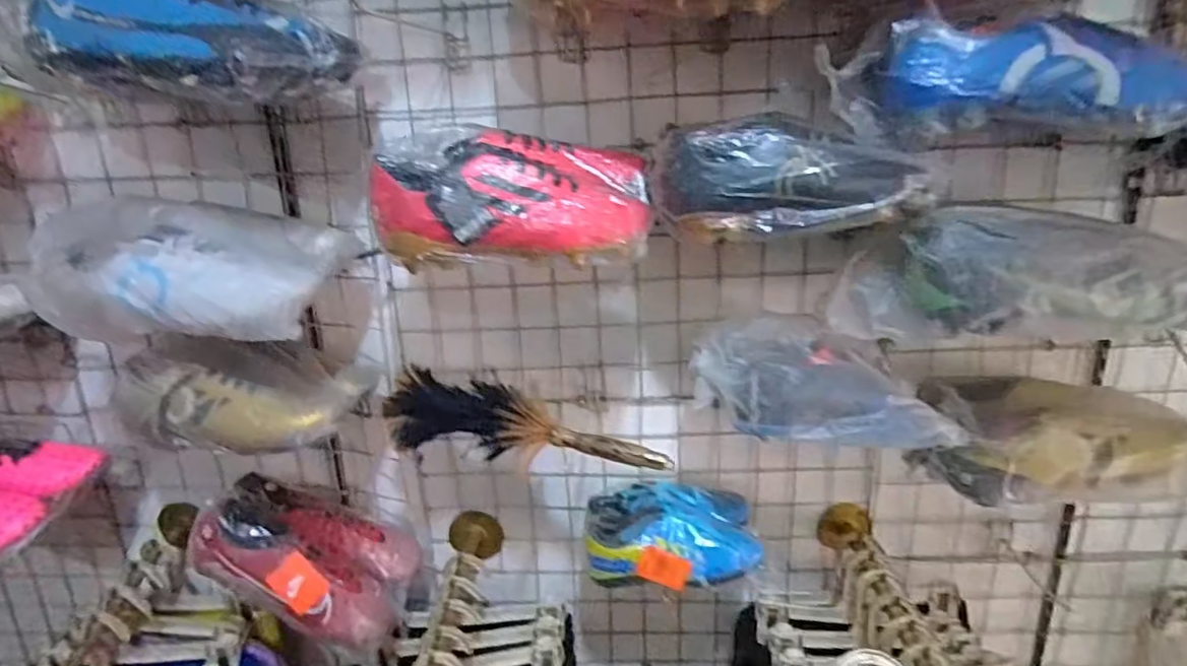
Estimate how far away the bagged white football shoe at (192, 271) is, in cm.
61.1
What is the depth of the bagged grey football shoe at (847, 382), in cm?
63.3
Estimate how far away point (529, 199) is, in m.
0.53
